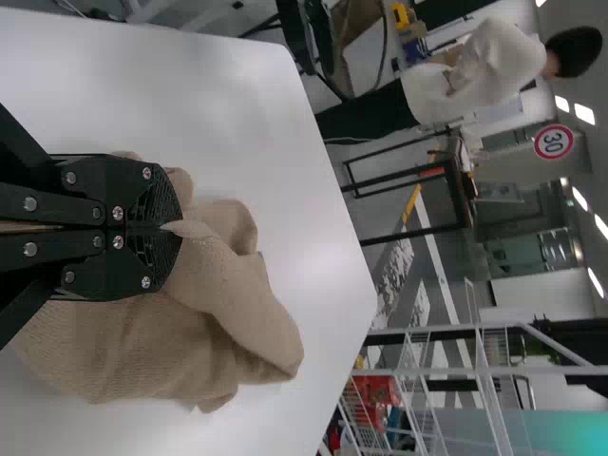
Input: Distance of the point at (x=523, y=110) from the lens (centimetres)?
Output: 717 cm.
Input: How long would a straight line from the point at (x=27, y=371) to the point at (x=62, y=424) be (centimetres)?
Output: 5 cm.
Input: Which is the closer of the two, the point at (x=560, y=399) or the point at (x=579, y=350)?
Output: The point at (x=579, y=350).
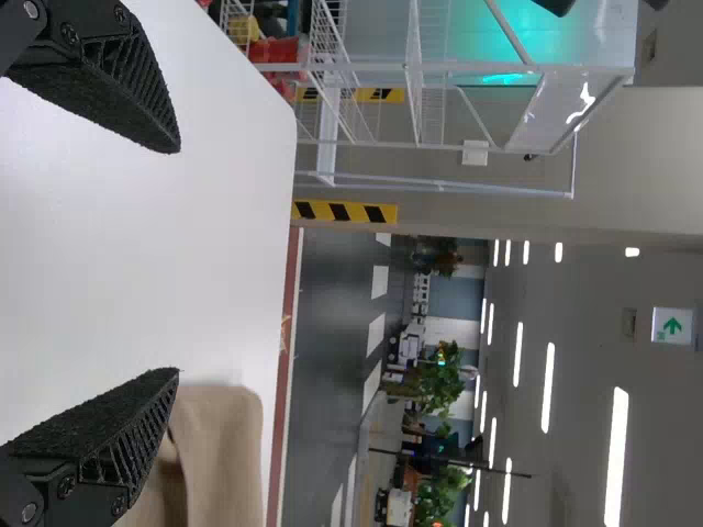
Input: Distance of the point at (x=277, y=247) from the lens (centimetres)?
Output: 63 cm.
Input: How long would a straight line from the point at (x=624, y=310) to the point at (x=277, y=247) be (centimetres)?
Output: 413 cm.
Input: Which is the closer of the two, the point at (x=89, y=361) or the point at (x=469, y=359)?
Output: The point at (x=89, y=361).
